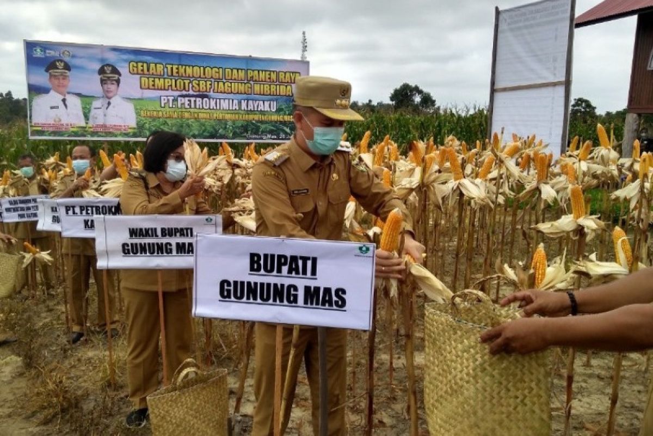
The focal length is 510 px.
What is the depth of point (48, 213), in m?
5.191
